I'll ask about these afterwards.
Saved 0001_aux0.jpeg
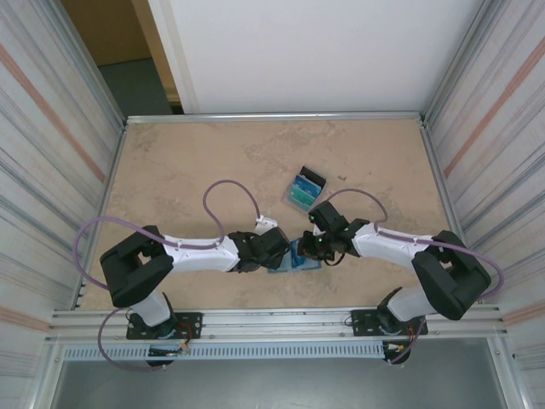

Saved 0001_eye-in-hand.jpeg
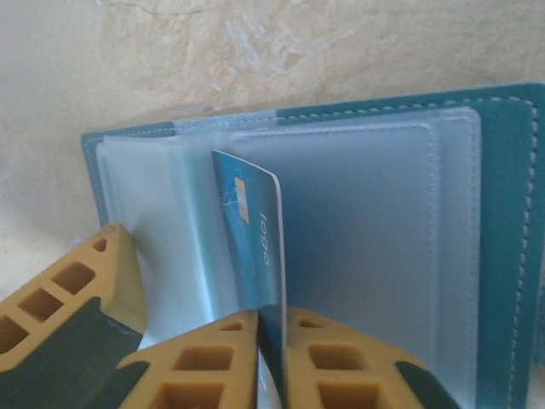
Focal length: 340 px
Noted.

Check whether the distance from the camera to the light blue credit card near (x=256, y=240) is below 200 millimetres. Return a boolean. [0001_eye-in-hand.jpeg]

True

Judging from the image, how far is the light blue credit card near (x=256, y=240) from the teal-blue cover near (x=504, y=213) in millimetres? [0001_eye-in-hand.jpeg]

57 millimetres.

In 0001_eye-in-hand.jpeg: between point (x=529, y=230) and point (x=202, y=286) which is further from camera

Point (x=202, y=286).

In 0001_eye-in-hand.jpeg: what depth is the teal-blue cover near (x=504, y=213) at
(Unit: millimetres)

71 millimetres.

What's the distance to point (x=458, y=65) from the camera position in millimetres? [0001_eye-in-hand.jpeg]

69 millimetres.

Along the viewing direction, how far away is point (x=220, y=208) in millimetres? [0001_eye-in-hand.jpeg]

112 millimetres.

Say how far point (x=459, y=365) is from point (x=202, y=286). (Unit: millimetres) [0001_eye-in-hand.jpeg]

82 millimetres.

